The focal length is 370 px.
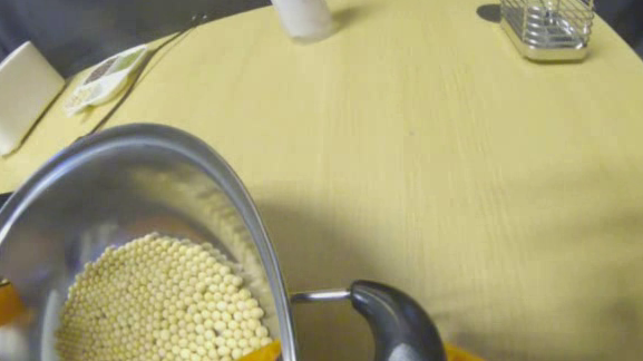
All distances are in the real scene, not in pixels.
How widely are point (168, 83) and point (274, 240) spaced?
334 millimetres

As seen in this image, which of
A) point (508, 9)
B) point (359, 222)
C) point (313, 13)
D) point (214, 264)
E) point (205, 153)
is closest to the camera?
point (205, 153)

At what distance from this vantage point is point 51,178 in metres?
0.198

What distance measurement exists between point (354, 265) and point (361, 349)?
0.061 m

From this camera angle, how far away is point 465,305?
0.186m

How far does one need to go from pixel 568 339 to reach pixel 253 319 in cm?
18.1

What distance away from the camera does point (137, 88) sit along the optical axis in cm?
47.1

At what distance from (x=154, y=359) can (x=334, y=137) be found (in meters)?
0.233

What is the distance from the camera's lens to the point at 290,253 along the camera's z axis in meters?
0.240

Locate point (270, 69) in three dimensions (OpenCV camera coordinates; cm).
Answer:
(-6.1, -14.5, 39.2)

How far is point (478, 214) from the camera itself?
0.219 meters

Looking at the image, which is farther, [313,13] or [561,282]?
[313,13]

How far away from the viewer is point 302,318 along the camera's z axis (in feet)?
0.681

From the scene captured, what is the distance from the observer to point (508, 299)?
7.08 inches

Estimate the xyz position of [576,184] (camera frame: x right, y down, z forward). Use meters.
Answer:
(0.182, 0.002, 0.208)

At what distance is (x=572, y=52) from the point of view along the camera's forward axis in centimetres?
27.0

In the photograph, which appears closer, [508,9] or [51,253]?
[51,253]

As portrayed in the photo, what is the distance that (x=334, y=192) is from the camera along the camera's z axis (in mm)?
262

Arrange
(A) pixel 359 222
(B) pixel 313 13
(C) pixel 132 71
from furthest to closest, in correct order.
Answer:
1. (C) pixel 132 71
2. (B) pixel 313 13
3. (A) pixel 359 222

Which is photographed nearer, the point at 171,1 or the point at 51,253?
the point at 51,253

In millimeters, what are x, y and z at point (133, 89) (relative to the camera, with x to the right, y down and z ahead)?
(-289, -157, 474)

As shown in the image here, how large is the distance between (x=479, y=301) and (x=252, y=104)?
0.294 m

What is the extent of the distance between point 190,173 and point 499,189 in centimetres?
19.7
